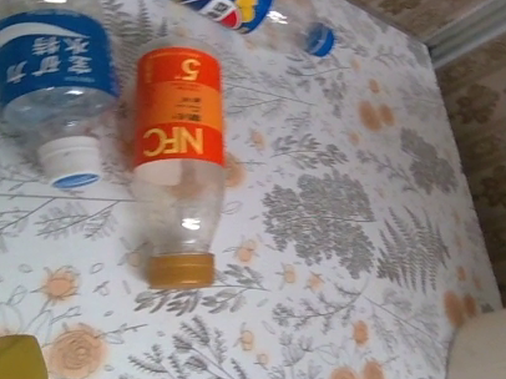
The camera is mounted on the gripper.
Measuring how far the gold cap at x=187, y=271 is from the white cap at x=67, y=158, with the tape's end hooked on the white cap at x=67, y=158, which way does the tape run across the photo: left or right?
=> Right
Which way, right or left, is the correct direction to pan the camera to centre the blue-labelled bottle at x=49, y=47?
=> Left
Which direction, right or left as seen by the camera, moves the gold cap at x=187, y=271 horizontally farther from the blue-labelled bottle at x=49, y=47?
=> Right
